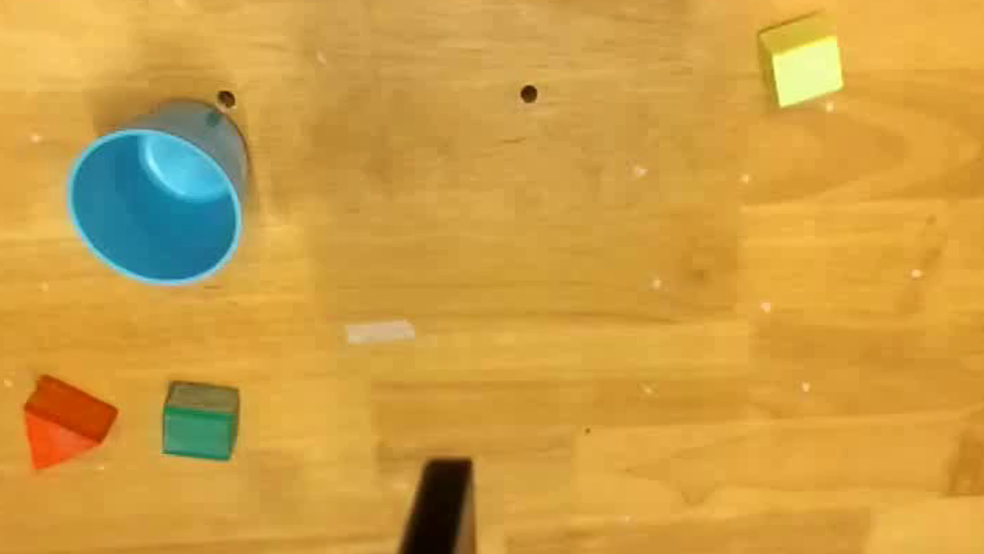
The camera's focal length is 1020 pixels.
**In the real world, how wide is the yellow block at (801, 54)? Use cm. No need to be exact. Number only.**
4

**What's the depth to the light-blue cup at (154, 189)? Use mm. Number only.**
515

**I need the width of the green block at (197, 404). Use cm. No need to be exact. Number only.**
4

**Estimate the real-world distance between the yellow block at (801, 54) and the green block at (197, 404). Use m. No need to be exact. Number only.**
0.39

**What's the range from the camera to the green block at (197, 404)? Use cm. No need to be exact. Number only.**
59

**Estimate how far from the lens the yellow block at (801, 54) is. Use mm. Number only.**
518

